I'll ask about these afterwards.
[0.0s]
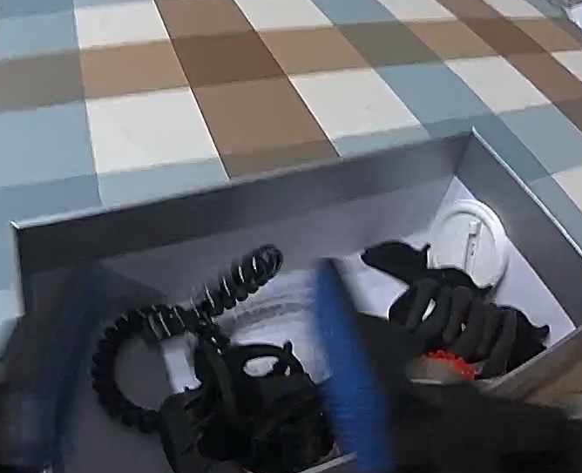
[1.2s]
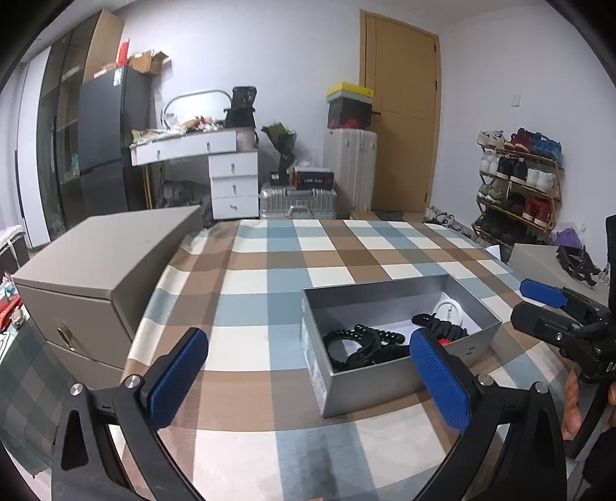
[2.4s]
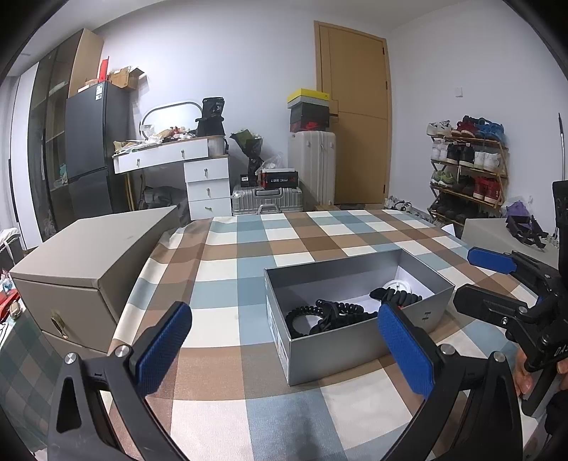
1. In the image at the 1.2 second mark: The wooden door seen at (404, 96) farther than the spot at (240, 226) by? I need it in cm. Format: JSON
{"value_cm": 121.1}
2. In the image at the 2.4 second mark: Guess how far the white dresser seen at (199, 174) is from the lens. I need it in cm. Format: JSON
{"value_cm": 148.1}
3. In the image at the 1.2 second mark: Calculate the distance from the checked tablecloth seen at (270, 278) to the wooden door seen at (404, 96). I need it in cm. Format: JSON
{"value_cm": 233.3}
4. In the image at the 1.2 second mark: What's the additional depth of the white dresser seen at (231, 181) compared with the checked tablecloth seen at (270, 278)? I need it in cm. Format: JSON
{"value_cm": 115.8}
